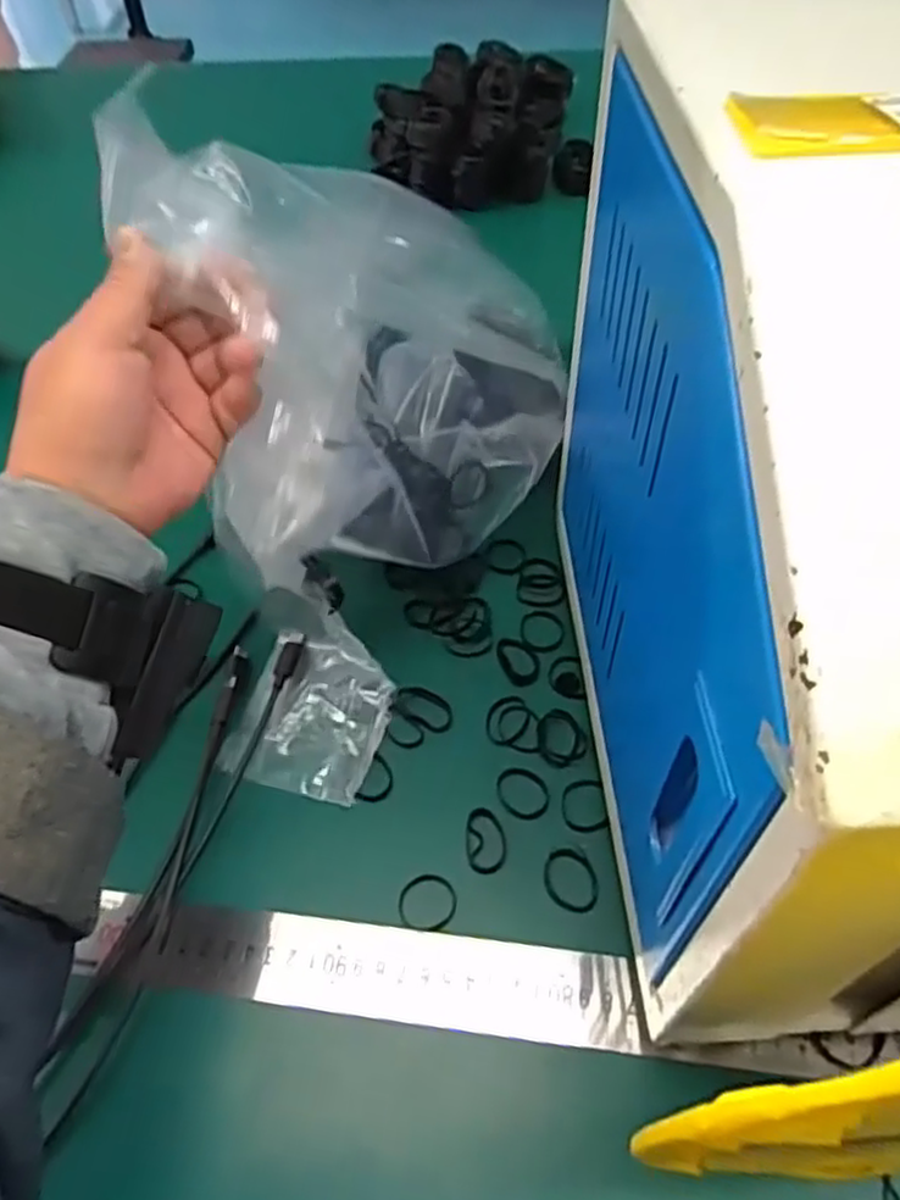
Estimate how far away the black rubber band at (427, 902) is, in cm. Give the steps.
Opposite edges: (397, 902), (458, 902)
Actual size ≈ 2.8 cm
Size in pixels = 458 - 397 = 61 px
Focal length ≈ 820 px
Distance from the camera = focal length · actual size / size in pixels = 820 · 2.8 / 61 = 37.6 cm
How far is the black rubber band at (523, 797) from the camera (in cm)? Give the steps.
Opposite edges: (497, 794), (549, 794)
Actual size ≈ 2.6 cm
Size in pixels = 549 - 497 = 52 px
Distance from the camera = focal length · actual size / size in pixels = 820 · 2.6 / 52 = 41.0 cm
